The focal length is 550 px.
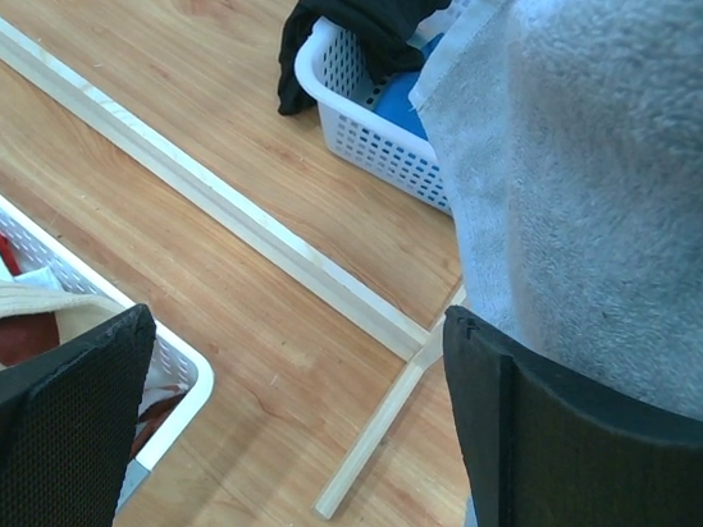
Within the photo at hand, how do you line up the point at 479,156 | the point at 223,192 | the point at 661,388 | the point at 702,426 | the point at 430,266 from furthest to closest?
the point at 430,266 > the point at 223,192 > the point at 479,156 > the point at 661,388 > the point at 702,426

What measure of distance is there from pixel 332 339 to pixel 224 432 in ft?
0.349

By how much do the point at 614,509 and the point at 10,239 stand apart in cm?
41.5

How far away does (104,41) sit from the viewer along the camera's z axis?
0.521 m

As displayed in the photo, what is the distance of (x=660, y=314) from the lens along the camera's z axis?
98mm

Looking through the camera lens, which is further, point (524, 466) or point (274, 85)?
point (274, 85)

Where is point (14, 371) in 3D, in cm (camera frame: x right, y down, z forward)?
(-6.0, 1.9, 9.4)

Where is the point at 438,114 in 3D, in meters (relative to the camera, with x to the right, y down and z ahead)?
(0.046, -0.079, 0.291)

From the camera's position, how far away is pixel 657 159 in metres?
0.088

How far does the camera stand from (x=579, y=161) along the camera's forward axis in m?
0.103

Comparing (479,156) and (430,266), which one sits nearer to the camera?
(479,156)

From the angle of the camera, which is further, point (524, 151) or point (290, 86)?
point (290, 86)

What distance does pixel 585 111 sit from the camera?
9.6 cm

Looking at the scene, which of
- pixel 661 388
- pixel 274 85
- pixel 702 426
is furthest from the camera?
pixel 274 85

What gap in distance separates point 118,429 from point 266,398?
0.952ft

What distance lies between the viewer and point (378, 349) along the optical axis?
439mm

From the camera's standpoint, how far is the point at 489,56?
0.861ft

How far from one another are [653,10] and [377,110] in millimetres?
441

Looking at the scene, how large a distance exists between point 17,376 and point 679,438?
9.7cm

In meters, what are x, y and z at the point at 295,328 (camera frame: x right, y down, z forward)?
(-0.045, 0.050, 0.432)

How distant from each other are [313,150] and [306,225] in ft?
0.274

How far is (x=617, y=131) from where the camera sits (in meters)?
0.092

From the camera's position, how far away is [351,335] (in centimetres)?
43.9
